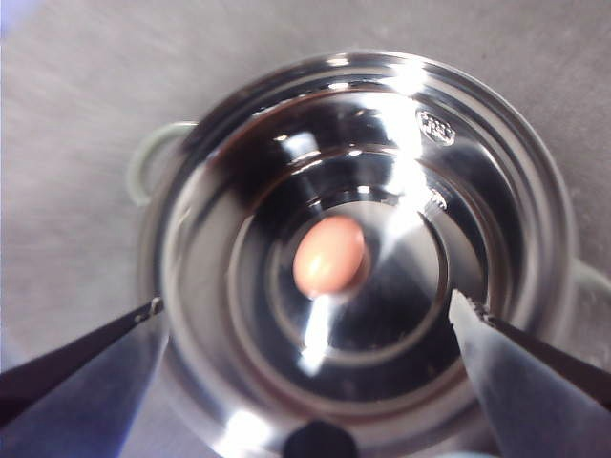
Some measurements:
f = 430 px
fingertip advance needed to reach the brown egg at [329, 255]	5.4 in
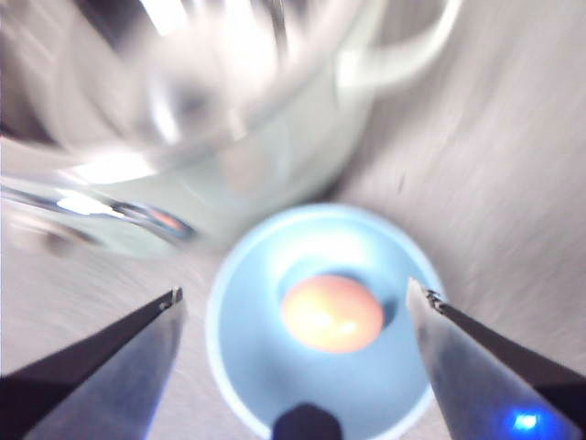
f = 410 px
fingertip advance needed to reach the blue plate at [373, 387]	2.4 in
